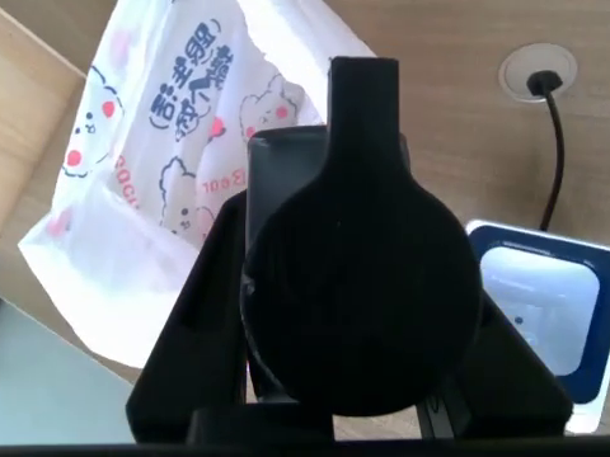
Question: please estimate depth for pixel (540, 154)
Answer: 343 millimetres.

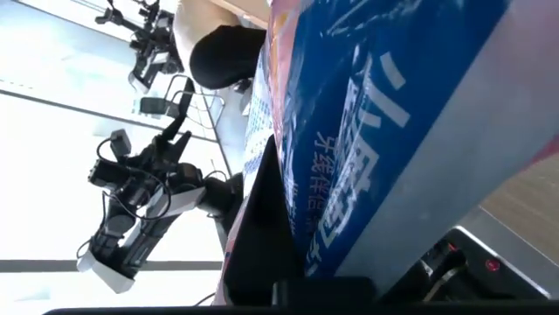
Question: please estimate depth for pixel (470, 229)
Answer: 834 millimetres.

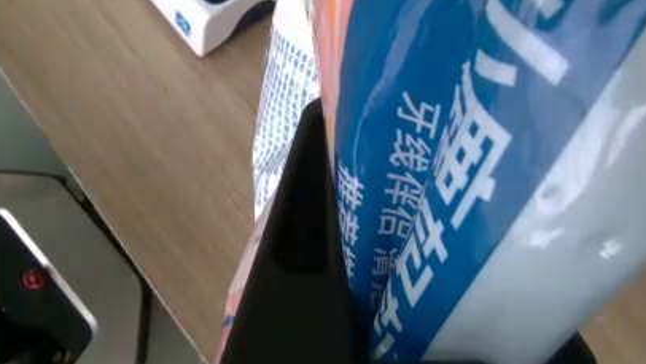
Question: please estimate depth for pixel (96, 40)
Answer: 399 millimetres.

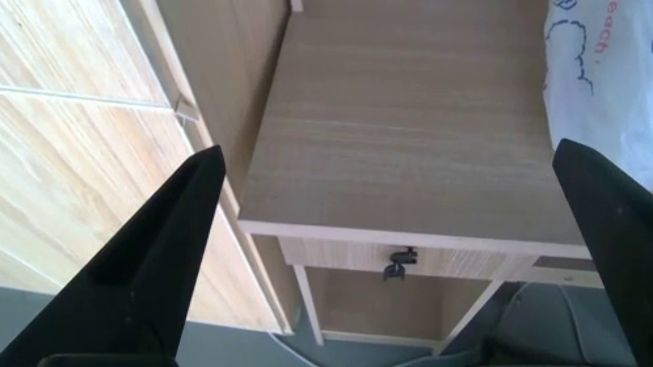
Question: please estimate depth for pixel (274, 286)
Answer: 733 millimetres.

